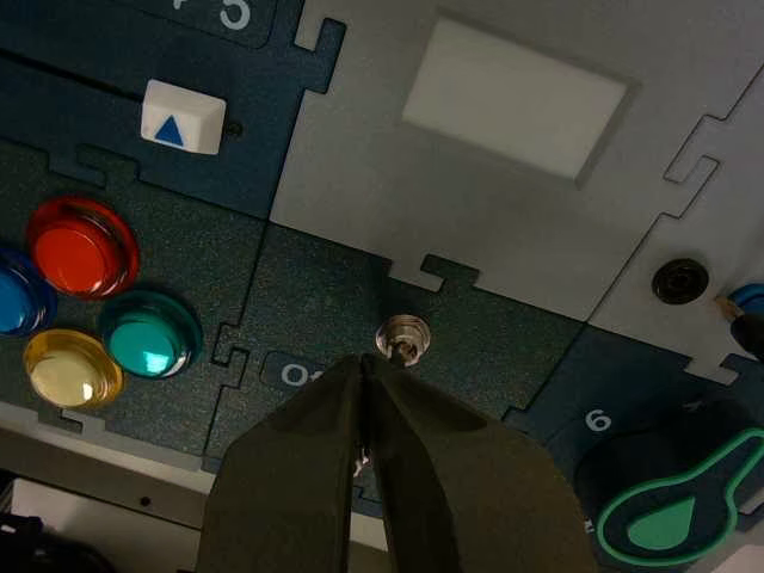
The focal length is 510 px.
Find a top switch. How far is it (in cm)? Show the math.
Pixel: (180, 112)
Opposite edges: (143, 107), (221, 129)
Size in the image = √((221 − 143)² + (129 − 107)²) = 81 px
Real size ≈ 1.9 cm
Depth = focal length × real size / size in the image = 510 × 1.9 / 81 = 12.0 cm
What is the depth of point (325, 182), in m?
0.137
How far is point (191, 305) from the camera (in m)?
0.160
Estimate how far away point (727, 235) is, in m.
0.134
